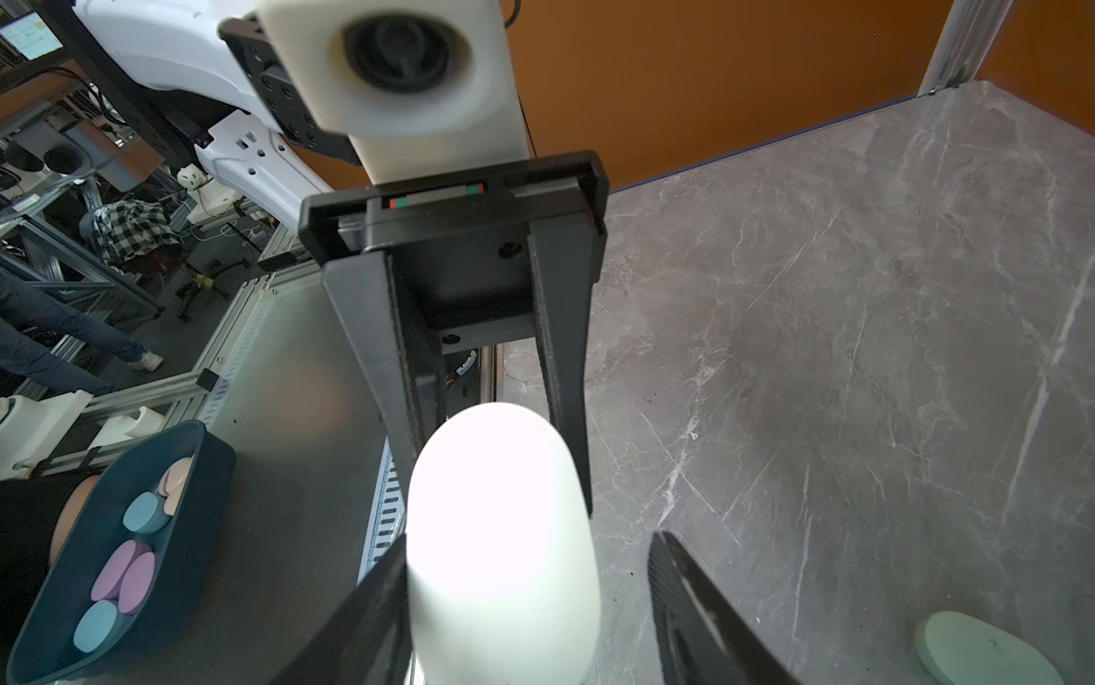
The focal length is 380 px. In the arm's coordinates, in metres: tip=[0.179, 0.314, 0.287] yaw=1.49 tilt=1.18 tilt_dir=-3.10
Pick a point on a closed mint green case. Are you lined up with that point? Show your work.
Closed mint green case: at (985, 652)
Going straight down, the gripper lands at: (530, 550)
Error right in the picture ≈ 0.204 m
Error up in the picture ≈ -0.014 m
Picture right, in the arm's axes = (cos(yaw), sin(yaw)) = (cos(1.49), sin(1.49)) = (0.081, 0.997)
Picture up, in the arm's axes = (-sin(yaw), cos(yaw)) = (-0.997, 0.081)
Move = error right · picture right + error up · picture up = 0.204 · (0.081, 0.997) + (-0.014) · (-0.997, 0.081) = (0.030, 0.202) m
Goal = tip + move = (0.179, 0.314) + (0.030, 0.202) = (0.209, 0.516) m
Distance to move = √(0.030² + 0.202²) = 0.204 m
Lined up (within 0.02 m)? 0.204 ≥ 0.02, so no
